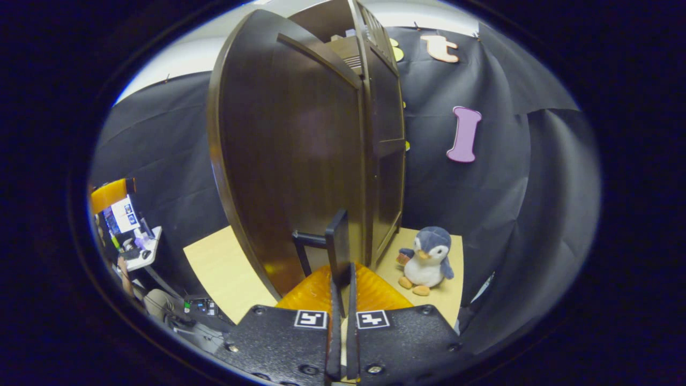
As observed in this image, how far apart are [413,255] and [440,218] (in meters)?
0.464

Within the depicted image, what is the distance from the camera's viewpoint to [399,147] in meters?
0.498

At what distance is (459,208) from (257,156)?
89.7 centimetres

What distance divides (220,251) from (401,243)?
0.825 meters

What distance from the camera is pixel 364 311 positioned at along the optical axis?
0.220ft

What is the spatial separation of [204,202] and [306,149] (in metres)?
1.340

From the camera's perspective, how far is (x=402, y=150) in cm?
55.6

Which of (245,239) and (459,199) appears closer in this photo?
(245,239)

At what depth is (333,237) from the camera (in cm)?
9.8

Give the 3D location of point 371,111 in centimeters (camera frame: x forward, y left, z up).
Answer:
(28.1, -4.9, 18.2)

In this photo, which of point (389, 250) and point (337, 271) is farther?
point (389, 250)

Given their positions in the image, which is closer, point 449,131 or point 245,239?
point 245,239

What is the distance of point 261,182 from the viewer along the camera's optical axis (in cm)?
10.1

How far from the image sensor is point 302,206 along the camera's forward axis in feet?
0.487

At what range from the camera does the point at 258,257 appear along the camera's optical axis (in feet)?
0.323

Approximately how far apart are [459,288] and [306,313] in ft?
1.777

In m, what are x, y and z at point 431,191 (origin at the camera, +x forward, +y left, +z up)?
(0.769, -0.425, 0.031)

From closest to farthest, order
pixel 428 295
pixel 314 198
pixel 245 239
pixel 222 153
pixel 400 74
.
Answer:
pixel 222 153 → pixel 245 239 → pixel 314 198 → pixel 428 295 → pixel 400 74

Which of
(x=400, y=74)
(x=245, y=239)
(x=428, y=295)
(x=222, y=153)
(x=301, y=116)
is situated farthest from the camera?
(x=400, y=74)

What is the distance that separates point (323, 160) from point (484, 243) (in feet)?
3.215

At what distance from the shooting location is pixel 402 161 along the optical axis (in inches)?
22.51

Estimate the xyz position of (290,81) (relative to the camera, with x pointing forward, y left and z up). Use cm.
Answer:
(10.2, 4.4, 10.6)

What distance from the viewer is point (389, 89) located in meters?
0.383
